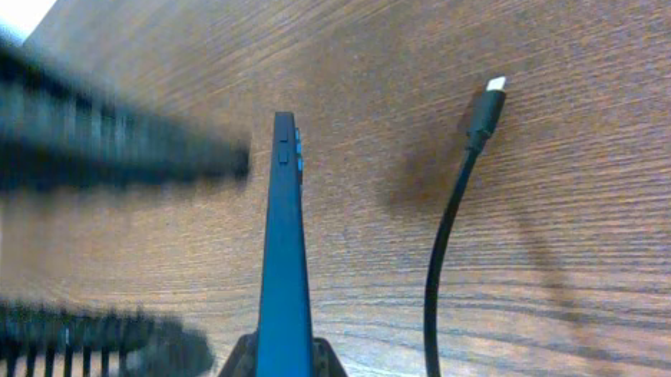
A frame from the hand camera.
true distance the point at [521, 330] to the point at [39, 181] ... 17 cm
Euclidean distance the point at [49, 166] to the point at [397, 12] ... 19 cm
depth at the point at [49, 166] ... 7 cm
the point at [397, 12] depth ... 23 cm
